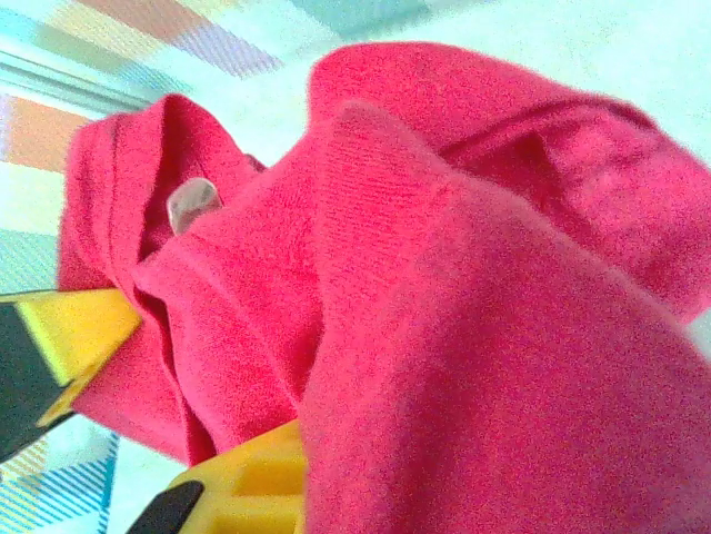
which one closer to camera, the point at (x=160, y=48) or the point at (x=78, y=447)?
the point at (x=160, y=48)
What's the depth to the point at (x=108, y=197)?
16.7 cm
what's the real distance the point at (x=502, y=36) to the point at (x=108, y=197)
24.1 cm
Measured from the camera, is the point at (x=278, y=284) farther than the point at (x=98, y=503)? Answer yes or no.
no
how far behind the point at (x=502, y=36), depth-wise, is the point at (x=29, y=161)?
31.3 cm
For the log: distance between the point at (x=98, y=503) and the point at (x=278, y=284)?
78.6 cm
